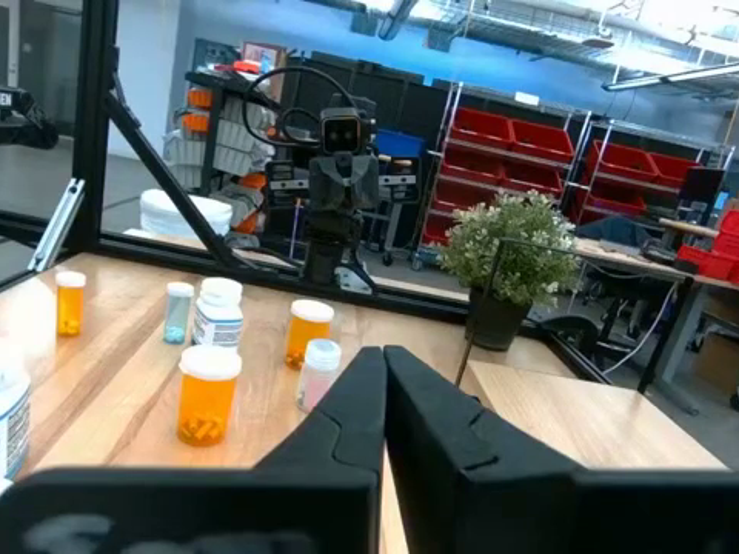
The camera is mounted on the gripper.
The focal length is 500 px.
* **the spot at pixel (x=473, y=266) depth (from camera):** 25 inches
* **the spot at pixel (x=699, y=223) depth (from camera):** 148 inches
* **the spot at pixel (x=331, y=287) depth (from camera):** 30 inches
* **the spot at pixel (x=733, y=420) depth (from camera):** 110 inches
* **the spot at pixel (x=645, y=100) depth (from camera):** 195 inches
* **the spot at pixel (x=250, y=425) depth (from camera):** 16 inches
